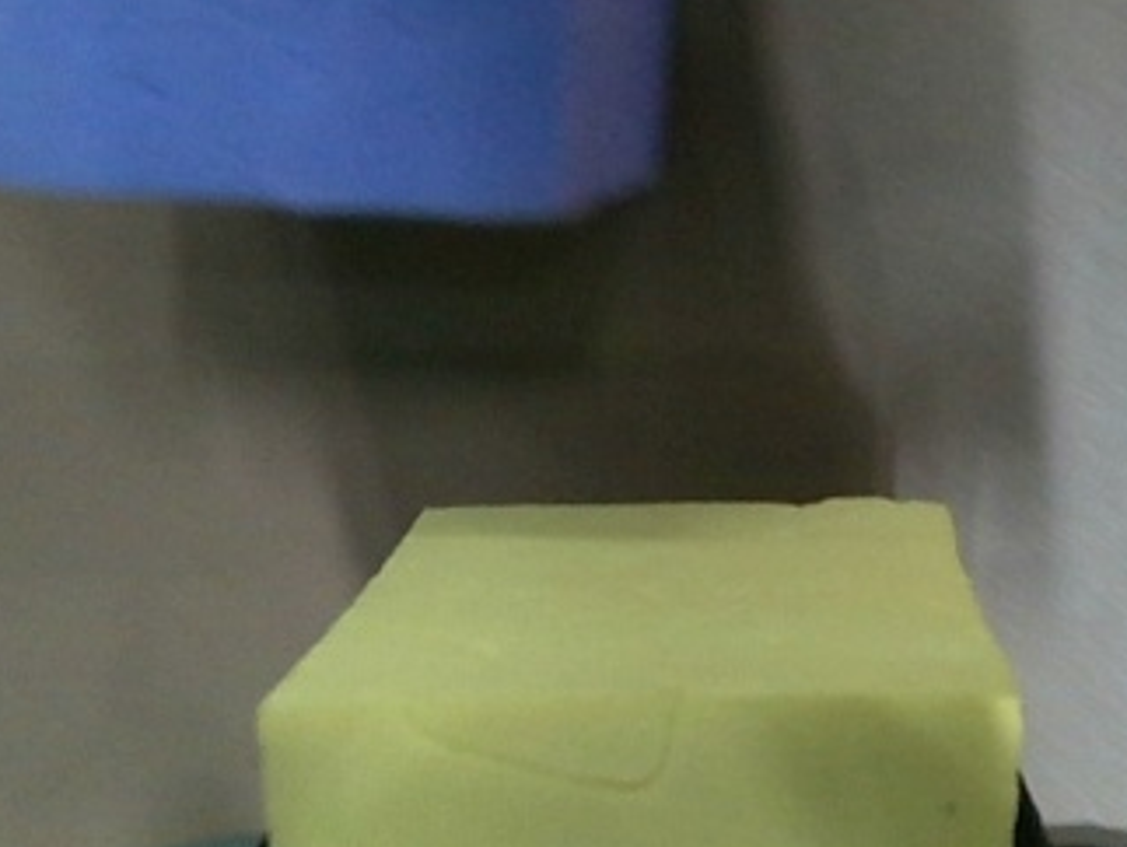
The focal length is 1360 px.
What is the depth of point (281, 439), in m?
0.188
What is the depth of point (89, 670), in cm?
19.7
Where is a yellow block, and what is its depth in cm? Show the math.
Position in the image: (638, 792)
Edge pixels: (267, 791), (1013, 791)
Size in the image = 1013 − 267 = 746 px
True size ≈ 5.8 cm
Distance from the camera = focal length × true size ÷ size in the image = 1360 × 5.8 ÷ 746 = 10.6 cm
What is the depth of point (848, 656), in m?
0.110
